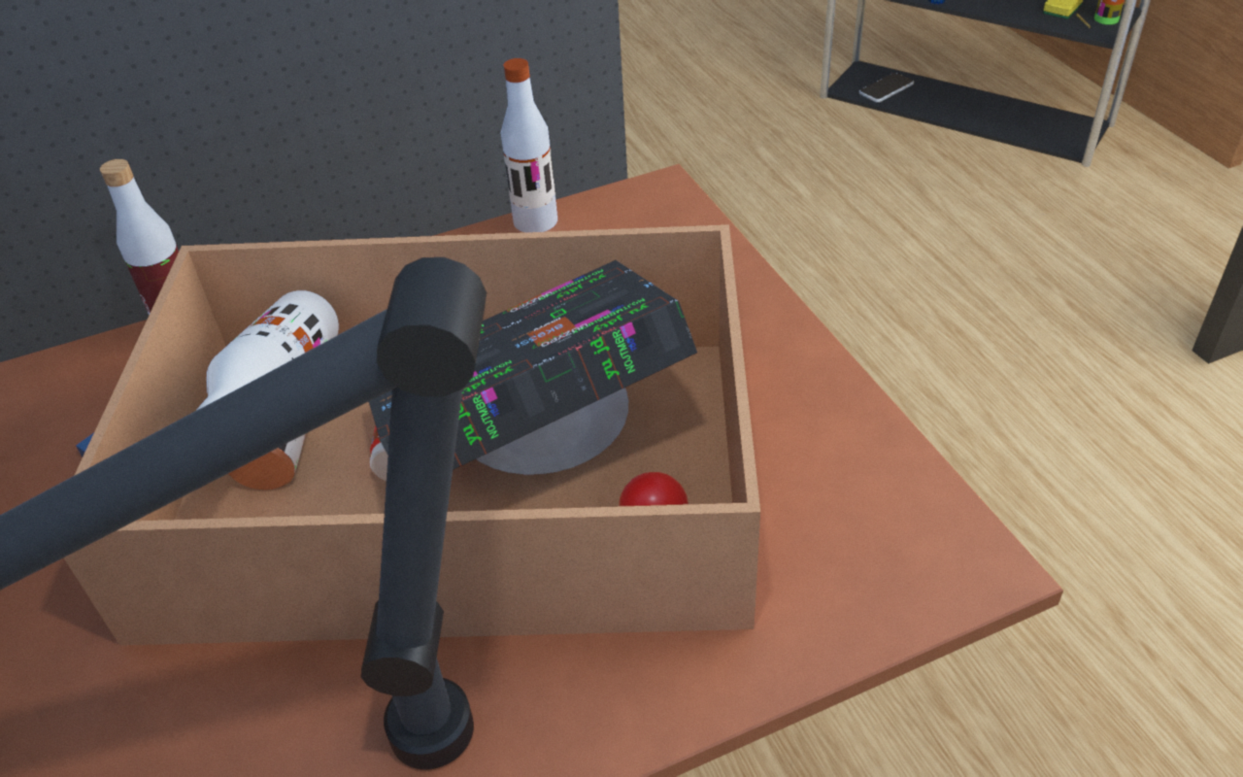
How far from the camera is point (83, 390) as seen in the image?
133.1cm

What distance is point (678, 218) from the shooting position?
1.520m

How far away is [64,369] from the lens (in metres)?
1.360

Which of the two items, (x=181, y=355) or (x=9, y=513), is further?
(x=181, y=355)

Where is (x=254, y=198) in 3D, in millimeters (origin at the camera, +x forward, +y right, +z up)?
(1622, -527, 273)

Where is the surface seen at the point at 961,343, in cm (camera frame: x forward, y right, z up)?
(233.2, 70.4, 9.3)

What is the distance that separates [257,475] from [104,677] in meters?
0.242

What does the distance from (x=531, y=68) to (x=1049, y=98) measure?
1862 mm

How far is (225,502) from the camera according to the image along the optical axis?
118.9 centimetres

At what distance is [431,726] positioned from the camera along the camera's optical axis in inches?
37.18

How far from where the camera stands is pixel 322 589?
1.007 m

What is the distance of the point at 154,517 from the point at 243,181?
633 mm

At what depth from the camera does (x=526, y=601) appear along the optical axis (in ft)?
3.344

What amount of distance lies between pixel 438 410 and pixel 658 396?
0.610 metres

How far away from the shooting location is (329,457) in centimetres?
122.8

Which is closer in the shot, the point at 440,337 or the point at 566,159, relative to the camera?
the point at 440,337

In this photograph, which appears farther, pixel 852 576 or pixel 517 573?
pixel 852 576
